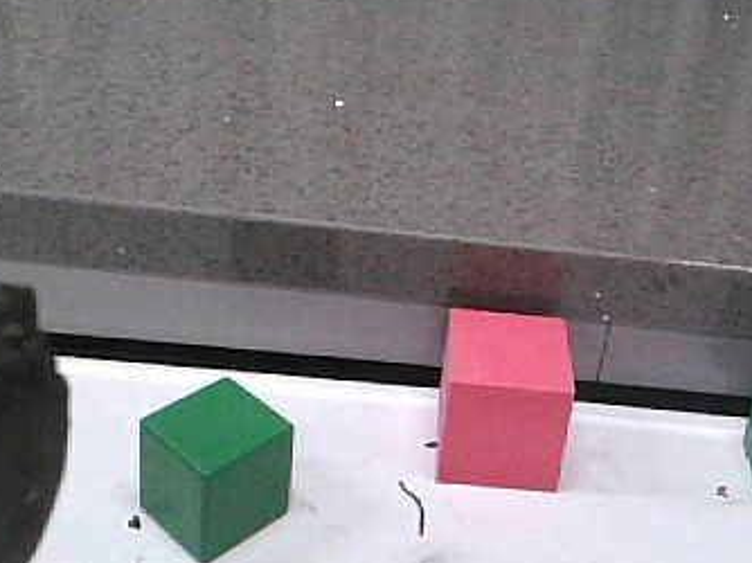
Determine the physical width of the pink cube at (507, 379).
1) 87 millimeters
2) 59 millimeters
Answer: 2
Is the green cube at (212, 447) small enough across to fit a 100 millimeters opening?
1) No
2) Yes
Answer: 2
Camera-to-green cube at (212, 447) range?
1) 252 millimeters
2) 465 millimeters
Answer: 2
